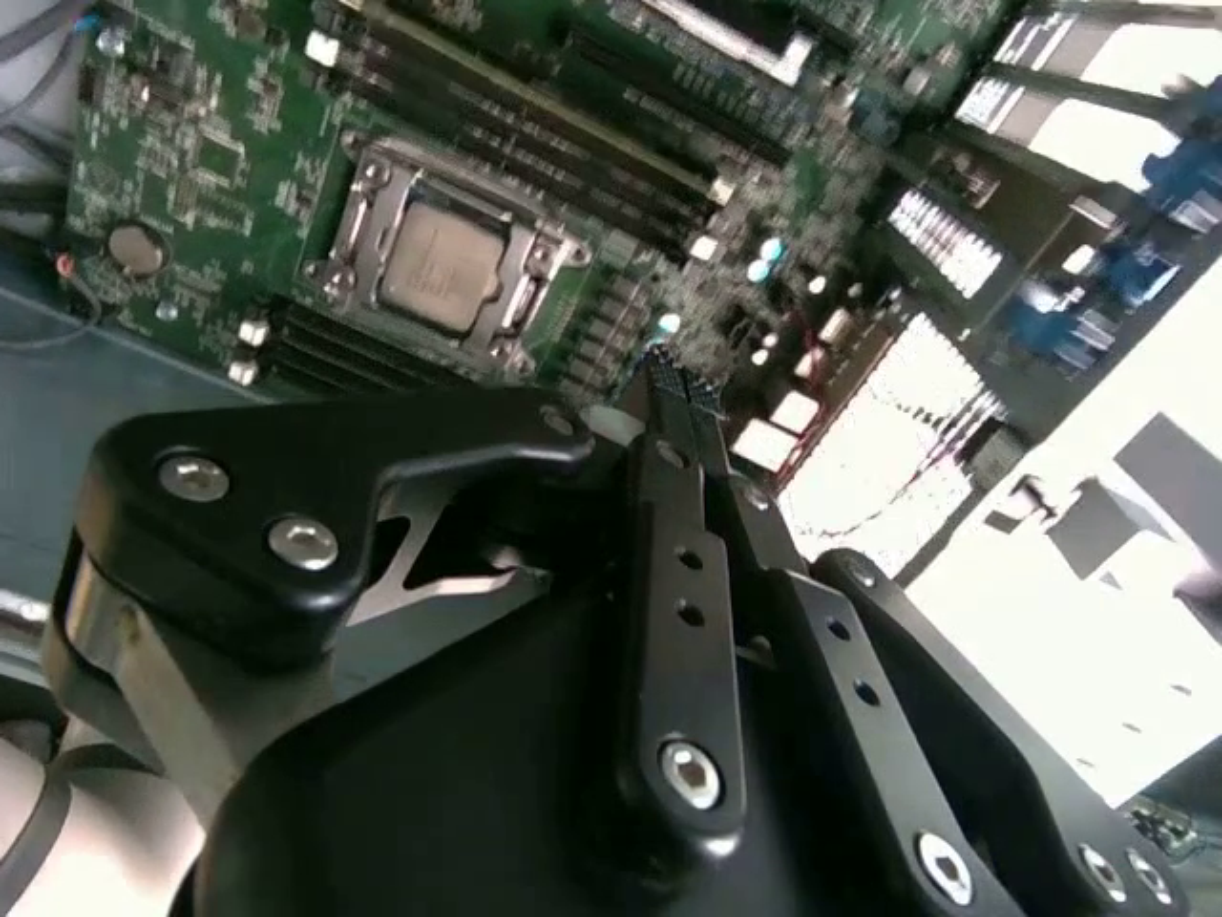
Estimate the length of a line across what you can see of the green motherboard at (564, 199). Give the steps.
Real size ~ 31.1 cm
Opposite edges: (71, 199), (863, 199)
Apparent size = 863 - 71 = 792 px
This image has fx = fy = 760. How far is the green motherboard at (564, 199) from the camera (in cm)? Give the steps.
Distance = focal length * real size / apparent size = 760 * 31.1 / 792 = 29.8 cm
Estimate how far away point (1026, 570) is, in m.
0.411
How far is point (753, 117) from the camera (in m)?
0.274
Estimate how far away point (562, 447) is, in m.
0.107
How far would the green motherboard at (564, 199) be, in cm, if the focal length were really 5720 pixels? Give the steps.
Distance = focal length * real size / apparent size = 5720 * 31.1 / 792 = 224.6 cm
